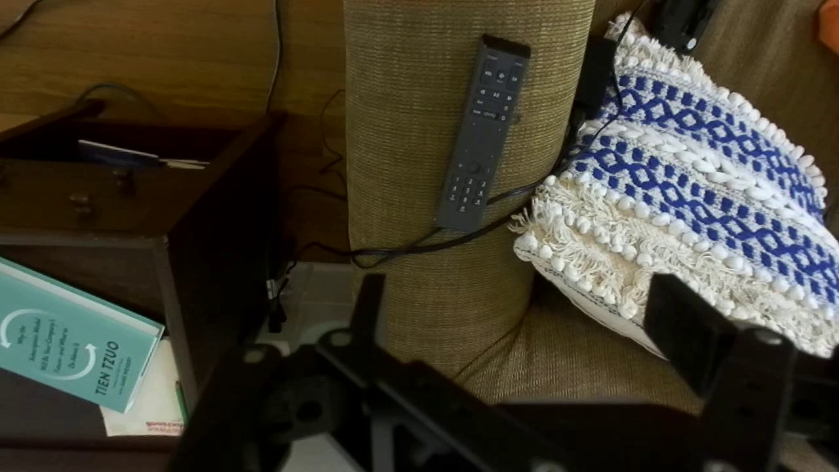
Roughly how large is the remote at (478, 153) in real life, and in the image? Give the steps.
Actual size ≈ 17.9 cm
Edges: (459, 230), (507, 40)
Size in the image = √((507 - 459)² + (230 - 40)²) = 196 px
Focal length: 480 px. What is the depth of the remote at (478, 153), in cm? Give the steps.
Depth = focal length · actual size / size in the image = 480 · 17.9 / 196 = 43.8 cm
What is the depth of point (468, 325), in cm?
57.5
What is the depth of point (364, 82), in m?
0.46
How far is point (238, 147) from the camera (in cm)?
87.8
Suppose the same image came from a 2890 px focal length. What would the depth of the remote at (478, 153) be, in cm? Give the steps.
Depth = focal length · actual size / size in the image = 2890 · 17.9 / 196 = 263.9 cm
